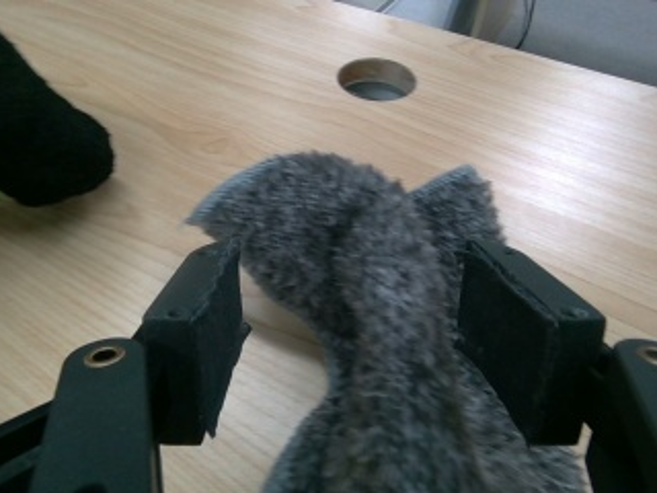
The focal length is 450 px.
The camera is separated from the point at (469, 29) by 144 cm.
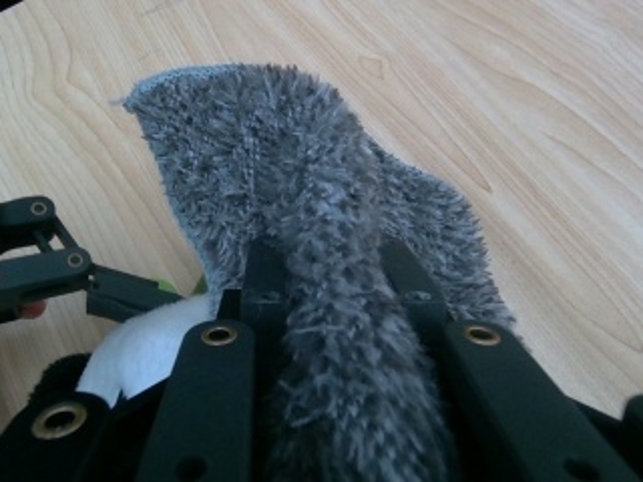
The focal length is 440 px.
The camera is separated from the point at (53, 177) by 25 cm.
